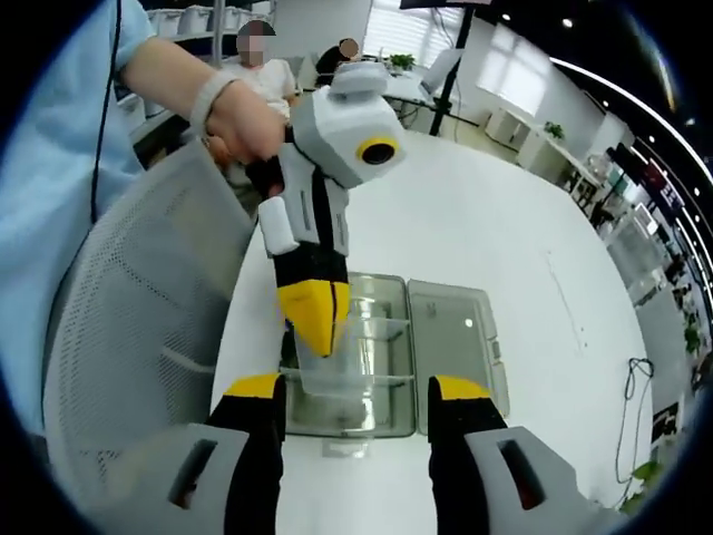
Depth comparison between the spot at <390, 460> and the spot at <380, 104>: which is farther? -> The more distant is the spot at <390, 460>.
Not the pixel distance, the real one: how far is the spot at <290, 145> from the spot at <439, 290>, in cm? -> 21.7 cm or so.
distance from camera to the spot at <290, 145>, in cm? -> Roughly 12.5 cm from the viewpoint.
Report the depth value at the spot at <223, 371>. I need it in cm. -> The depth is 20.4 cm.
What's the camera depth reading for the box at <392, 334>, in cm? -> Close to 24.2 cm.
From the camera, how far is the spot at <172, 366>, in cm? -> 19.1 cm or so.
